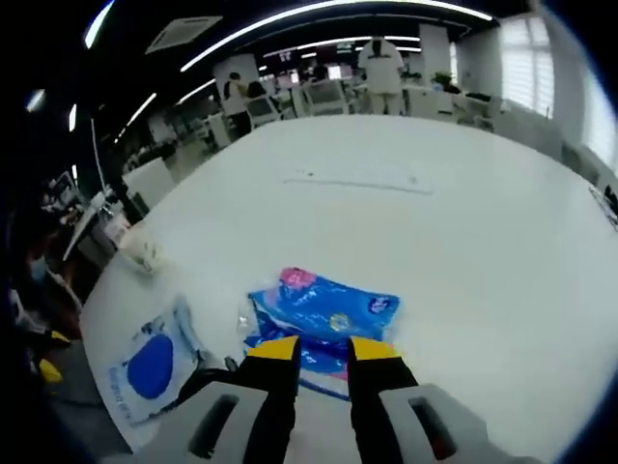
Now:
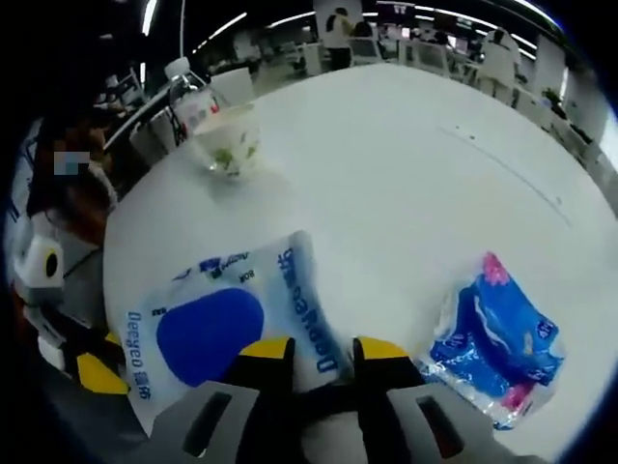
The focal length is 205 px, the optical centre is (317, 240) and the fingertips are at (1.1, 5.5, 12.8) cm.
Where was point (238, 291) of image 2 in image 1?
[159, 335]
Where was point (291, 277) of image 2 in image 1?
[178, 321]
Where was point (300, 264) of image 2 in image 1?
[180, 313]
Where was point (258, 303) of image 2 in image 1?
[168, 338]
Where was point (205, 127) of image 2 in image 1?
[124, 243]
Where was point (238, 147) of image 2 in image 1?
[145, 252]
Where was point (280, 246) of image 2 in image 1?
[172, 305]
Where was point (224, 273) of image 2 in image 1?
[152, 328]
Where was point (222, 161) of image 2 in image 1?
[140, 263]
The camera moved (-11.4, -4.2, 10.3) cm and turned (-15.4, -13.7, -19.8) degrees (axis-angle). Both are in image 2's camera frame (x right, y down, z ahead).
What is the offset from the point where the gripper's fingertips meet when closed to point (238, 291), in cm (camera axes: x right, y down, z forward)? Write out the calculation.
Same point in image 1: (159, 335)
Lens distortion: too large to triangulate
Depth by eye ~ 14.6 cm
Right of the camera ~ -6.1 cm
Down from the camera ~ 3.9 cm
Offset = (right, down, depth) - fingertips = (-6.1, 3.9, 14.6) - (1.1, 5.5, 12.8) = (-7.2, -1.6, 1.8) cm
Would the fingertips close on that exact spot? no
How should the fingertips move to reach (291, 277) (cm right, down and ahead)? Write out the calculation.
Same point in image 1: (178, 321)
Lens distortion: too large to triangulate
Depth by eye ~ 14.0 cm
Right of the camera = (x - centre x) * depth / focal length = (291 - 317) * 14.0 / 205 = -1.8 cm
Down from the camera = (y - centre y) * depth / focal length = (277 - 240) * 14.0 / 205 = 2.5 cm
Offset = (right, down, depth) - fingertips = (-1.8, 2.5, 14.0) - (1.1, 5.5, 12.8) = (-2.9, -3.0, 1.2) cm
Would the fingertips close on that exact spot? no
